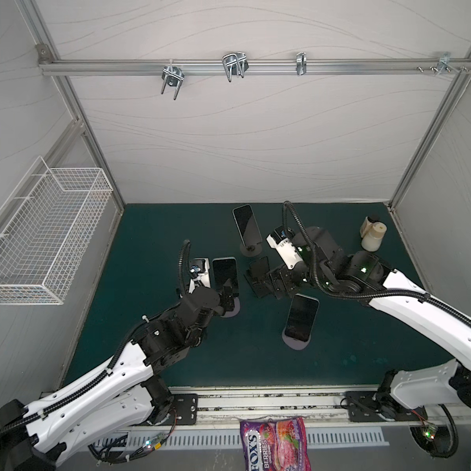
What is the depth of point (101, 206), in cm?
76.8
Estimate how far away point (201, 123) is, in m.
0.974
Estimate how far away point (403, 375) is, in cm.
64.8
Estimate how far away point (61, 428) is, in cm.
42.4
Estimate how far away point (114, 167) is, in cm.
111.6
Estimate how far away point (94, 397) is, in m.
0.448
